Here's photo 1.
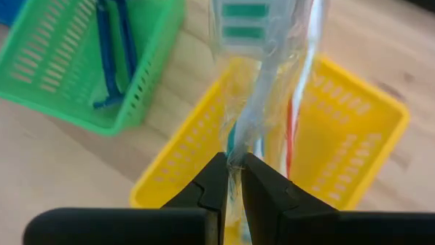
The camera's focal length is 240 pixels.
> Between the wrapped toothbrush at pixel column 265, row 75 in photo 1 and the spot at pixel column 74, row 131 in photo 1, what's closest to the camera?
the wrapped toothbrush at pixel column 265, row 75 in photo 1
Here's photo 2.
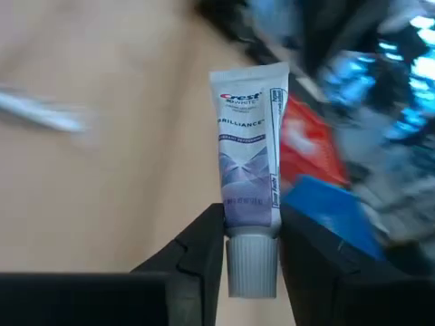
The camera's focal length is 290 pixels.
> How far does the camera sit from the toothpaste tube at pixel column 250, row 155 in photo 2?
4.2 inches
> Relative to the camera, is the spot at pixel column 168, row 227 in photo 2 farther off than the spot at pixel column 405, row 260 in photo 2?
nope
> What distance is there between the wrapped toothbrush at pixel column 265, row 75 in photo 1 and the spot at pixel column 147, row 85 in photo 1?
4.1 inches
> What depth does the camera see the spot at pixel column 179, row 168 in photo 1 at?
6.9 inches
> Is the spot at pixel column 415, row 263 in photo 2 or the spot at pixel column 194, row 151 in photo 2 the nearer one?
the spot at pixel column 194, row 151 in photo 2
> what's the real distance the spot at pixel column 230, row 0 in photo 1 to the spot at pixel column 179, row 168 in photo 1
4.6 inches
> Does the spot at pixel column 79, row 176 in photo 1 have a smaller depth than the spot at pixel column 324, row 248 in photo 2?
nope
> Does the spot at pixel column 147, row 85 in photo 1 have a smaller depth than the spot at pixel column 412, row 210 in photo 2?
yep
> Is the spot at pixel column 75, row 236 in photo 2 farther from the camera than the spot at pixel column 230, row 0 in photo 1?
yep
